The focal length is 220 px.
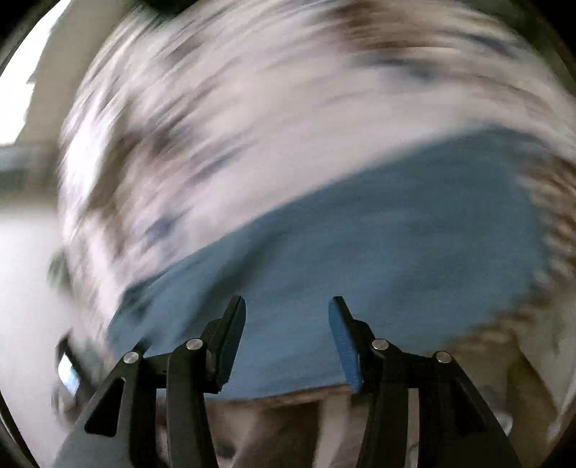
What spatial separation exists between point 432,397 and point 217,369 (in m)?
0.077

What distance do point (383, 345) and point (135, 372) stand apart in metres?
0.093

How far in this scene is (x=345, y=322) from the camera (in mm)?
91

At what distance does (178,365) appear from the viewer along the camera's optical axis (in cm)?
6.3

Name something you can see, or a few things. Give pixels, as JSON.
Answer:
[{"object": "pants", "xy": [378, 234]}]

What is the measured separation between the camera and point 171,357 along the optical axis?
2.62 inches

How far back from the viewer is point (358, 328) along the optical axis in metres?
0.086

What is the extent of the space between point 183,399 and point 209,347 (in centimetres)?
2.8

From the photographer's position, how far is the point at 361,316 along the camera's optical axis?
0.152 m

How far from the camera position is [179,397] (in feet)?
0.163

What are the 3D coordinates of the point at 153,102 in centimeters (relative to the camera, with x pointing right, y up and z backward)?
(-17.7, 18.9, -21.2)

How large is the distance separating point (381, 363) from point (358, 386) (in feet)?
0.038

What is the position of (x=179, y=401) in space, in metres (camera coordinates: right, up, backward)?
(-0.032, -0.047, -0.048)

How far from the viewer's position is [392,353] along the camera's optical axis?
6.6 centimetres

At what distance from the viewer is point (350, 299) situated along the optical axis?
0.515 ft
